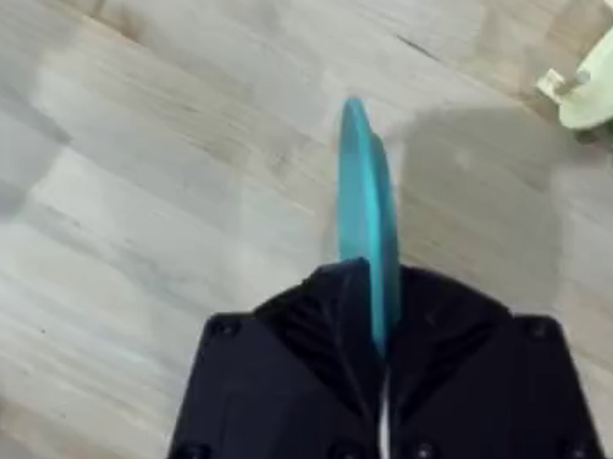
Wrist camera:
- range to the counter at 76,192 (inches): 19.1
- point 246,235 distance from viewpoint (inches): 18.5
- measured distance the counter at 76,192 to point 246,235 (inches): 5.1
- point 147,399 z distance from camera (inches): 19.7
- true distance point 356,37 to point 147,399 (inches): 12.3
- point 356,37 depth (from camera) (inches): 17.3
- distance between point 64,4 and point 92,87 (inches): 2.4
